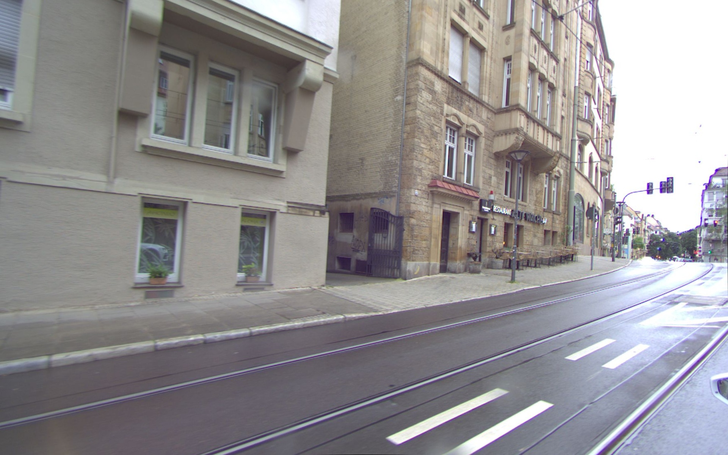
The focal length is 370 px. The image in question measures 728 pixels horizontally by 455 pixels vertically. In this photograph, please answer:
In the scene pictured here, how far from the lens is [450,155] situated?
1472 centimetres

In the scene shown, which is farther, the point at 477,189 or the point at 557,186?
the point at 557,186

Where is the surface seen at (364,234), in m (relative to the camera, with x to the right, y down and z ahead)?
(-0.09, 0.15, 13.69)

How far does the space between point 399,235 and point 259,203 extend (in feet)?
16.9

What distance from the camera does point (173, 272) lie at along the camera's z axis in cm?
807

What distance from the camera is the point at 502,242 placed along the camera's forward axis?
1802cm

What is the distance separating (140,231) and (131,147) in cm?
173

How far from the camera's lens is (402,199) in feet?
40.8

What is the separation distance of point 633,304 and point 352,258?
8.77 metres

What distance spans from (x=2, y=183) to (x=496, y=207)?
1595 cm

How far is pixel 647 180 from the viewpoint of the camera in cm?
3200

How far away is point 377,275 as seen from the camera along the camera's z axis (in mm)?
12473

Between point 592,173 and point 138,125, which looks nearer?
point 138,125

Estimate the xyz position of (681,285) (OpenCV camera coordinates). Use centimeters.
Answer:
(962, 161, 1141)

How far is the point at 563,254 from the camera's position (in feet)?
74.7

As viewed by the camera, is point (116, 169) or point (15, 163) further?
point (116, 169)

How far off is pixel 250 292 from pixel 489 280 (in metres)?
7.35

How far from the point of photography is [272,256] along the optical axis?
9.14m

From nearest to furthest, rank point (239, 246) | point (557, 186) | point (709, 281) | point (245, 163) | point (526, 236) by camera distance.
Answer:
point (245, 163) → point (239, 246) → point (709, 281) → point (526, 236) → point (557, 186)

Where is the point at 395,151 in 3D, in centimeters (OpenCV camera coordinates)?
(98, -262, 1285)

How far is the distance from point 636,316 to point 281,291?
726cm

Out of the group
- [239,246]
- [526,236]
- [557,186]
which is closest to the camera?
[239,246]

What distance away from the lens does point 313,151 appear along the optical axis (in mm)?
9917
